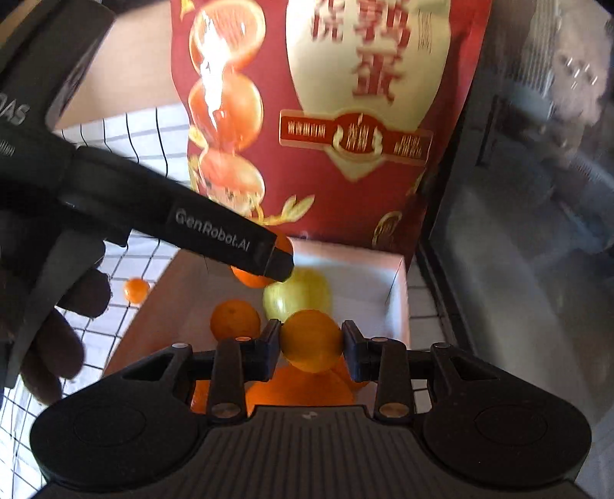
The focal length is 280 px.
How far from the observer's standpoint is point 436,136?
19.3cm

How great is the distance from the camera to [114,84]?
0.255 meters

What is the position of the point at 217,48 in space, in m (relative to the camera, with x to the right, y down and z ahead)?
(-0.073, -0.167, 0.175)

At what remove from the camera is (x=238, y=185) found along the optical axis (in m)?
0.246

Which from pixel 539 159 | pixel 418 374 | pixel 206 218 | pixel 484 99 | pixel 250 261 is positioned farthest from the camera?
pixel 484 99

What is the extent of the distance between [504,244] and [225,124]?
0.242m

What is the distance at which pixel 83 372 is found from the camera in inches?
7.86

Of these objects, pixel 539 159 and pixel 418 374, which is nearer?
pixel 418 374

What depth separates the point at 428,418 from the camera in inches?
2.01

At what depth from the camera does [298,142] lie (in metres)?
0.209

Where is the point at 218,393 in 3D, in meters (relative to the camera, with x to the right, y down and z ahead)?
(-0.022, 0.033, 0.062)

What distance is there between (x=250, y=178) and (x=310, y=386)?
0.174 metres

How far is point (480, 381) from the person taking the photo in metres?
0.060

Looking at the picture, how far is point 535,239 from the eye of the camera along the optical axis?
0.176 m

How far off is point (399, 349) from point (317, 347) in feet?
0.133

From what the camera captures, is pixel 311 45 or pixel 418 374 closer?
pixel 418 374

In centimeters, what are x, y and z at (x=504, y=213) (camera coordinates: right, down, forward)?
(16.7, -3.8, 20.2)

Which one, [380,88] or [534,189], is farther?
[534,189]

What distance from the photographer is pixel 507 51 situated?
6.83 inches

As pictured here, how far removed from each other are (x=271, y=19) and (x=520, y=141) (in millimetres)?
248

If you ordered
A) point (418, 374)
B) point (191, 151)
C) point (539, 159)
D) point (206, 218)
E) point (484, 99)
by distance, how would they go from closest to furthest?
point (418, 374) < point (206, 218) < point (539, 159) < point (484, 99) < point (191, 151)

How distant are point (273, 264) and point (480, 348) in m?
0.178

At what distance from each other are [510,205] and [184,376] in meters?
0.274
